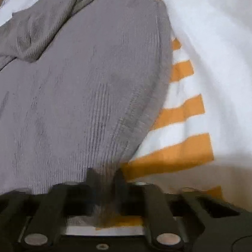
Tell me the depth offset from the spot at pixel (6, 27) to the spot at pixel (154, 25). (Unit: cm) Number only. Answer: -20.4
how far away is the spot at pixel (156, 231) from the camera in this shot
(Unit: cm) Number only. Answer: 6.2
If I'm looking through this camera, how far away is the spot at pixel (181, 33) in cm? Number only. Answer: 17.2
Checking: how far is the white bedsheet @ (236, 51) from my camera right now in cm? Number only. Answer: 13.2
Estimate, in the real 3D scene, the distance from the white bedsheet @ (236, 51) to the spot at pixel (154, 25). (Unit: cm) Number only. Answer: 8.5
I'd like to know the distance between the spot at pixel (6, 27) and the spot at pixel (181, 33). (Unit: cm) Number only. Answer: 39.2
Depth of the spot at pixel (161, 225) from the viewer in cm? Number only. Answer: 6.5
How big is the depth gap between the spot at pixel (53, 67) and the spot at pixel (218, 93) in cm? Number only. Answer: 12.8
